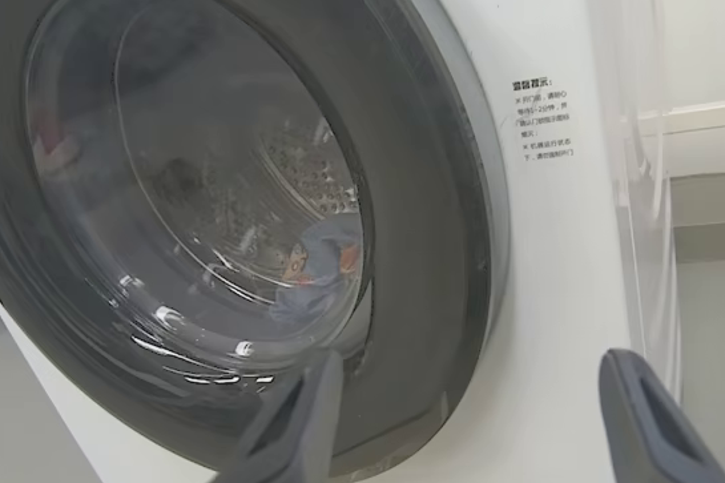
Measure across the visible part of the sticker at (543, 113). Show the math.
Actual span ≈ 4.5 cm
Endpoints: (540, 77), (547, 162)
Span in pixels = √((547 - 540)² + (162 - 77)²) = 85 px
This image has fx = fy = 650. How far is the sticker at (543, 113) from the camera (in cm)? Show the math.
Distance = focal length · actual span / span in pixels = 650 · 4.5 / 85 = 34.4 cm
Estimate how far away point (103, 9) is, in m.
0.432
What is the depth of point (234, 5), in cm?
36.3
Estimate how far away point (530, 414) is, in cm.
43.5
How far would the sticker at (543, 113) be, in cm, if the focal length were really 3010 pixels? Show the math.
Distance = focal length · actual span / span in pixels = 3010 · 4.5 / 85 = 159.4 cm
